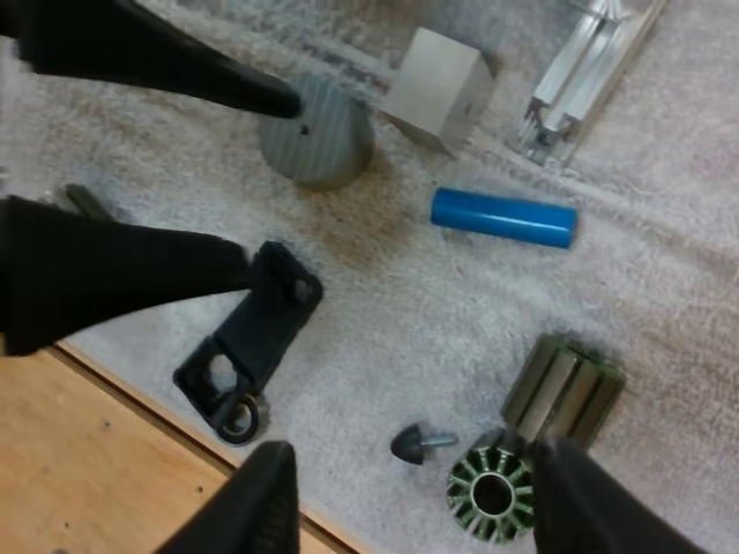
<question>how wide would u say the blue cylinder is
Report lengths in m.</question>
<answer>0.017 m</answer>
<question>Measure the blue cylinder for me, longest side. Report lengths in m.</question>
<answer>0.065 m</answer>
